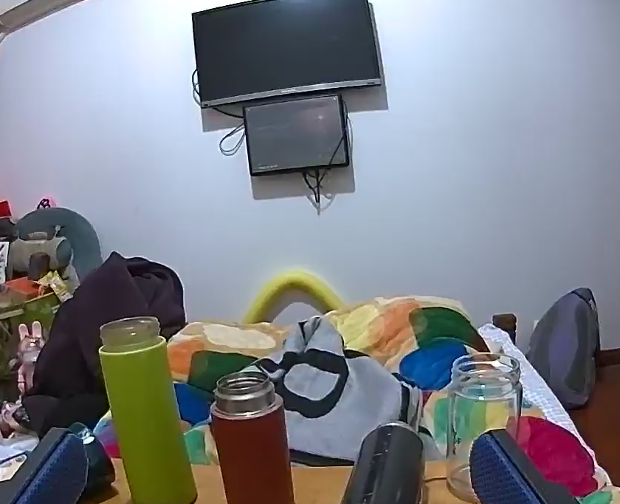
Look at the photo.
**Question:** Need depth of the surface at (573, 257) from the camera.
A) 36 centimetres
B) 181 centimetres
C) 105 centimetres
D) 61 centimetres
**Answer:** B

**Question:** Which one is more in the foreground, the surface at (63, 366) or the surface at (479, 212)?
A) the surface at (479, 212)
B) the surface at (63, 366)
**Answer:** B

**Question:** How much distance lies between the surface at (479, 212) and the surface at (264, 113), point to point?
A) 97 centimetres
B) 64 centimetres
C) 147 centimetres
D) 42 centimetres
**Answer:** A

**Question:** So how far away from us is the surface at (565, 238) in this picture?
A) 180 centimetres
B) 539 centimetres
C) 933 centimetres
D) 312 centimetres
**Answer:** A

